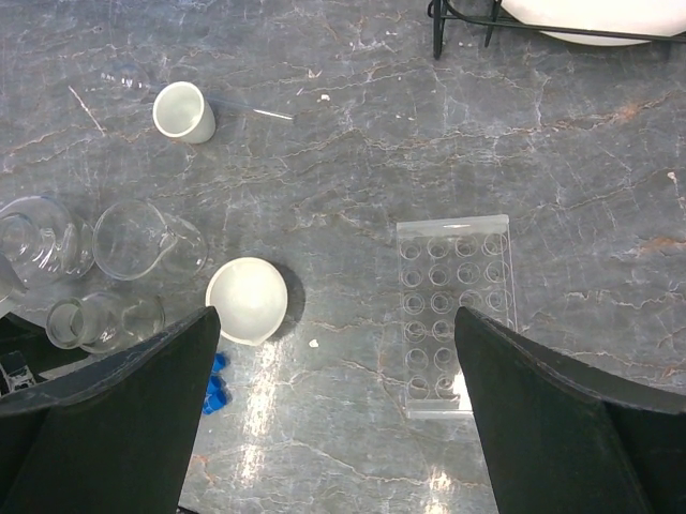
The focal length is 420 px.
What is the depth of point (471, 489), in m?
0.294
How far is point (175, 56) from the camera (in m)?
0.383
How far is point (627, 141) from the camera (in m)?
0.304
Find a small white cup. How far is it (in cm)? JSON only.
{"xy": [182, 112], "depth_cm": 34.5}
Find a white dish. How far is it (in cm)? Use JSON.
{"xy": [247, 291], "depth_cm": 32.6}
